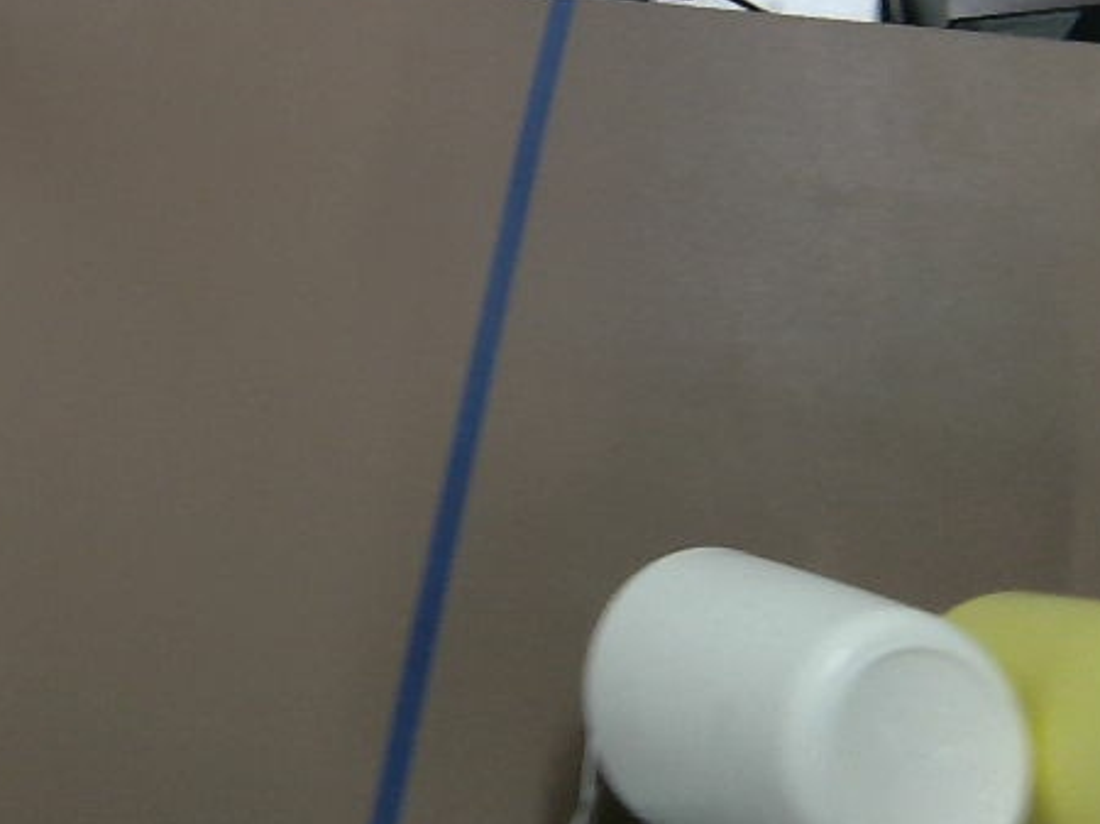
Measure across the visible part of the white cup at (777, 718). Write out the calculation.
Actual size: about 10.5 cm
Opposite edges: (586, 658), (1026, 798)
Size in pixels = sqrt((1026 - 586)^2 + (798 - 658)^2) = 462 px
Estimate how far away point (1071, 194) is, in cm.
40.8
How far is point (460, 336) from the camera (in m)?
0.433
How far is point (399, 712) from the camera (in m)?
0.393
